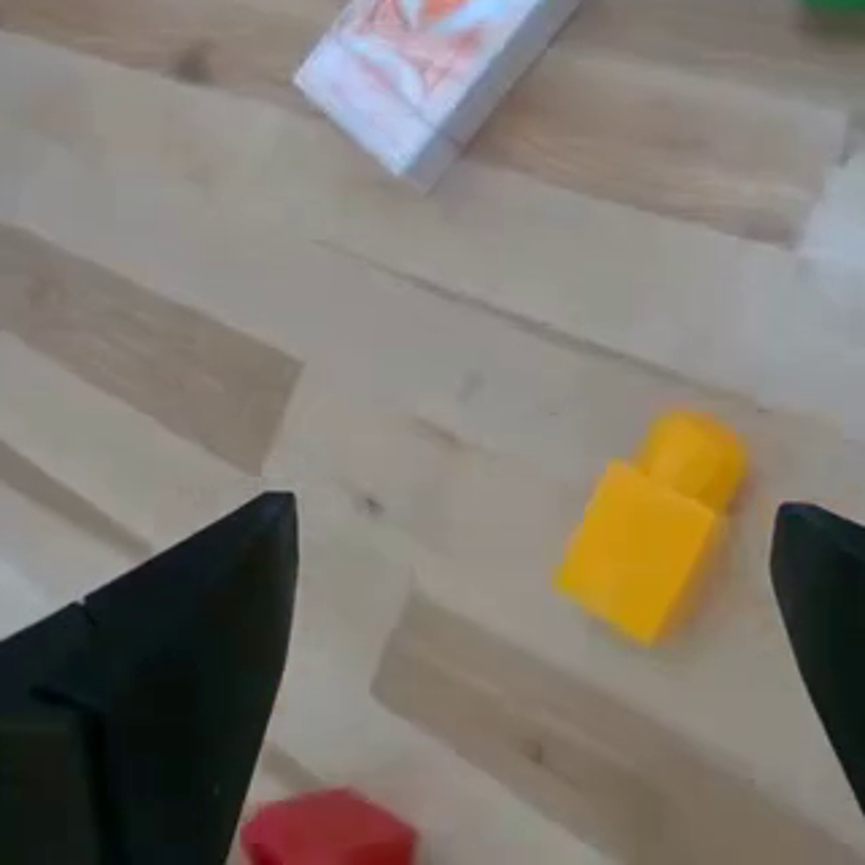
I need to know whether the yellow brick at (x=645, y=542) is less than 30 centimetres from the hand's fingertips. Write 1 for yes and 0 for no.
1
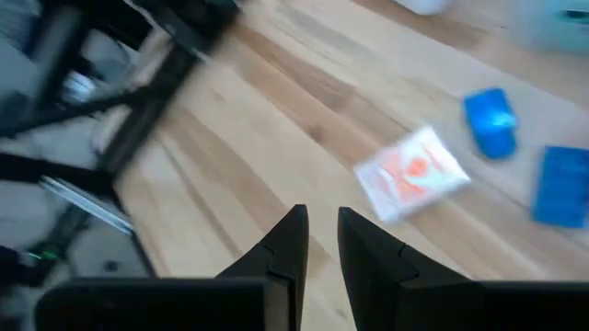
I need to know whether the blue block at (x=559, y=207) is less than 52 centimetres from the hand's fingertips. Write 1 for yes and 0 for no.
1
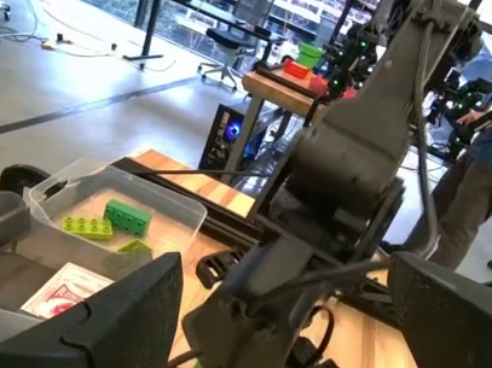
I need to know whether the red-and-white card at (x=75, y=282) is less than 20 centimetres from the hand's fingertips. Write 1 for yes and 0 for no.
0
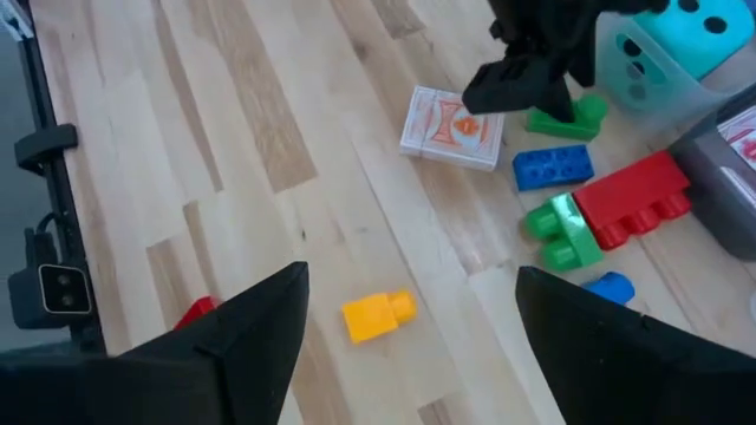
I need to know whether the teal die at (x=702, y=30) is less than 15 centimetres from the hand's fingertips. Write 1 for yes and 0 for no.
0
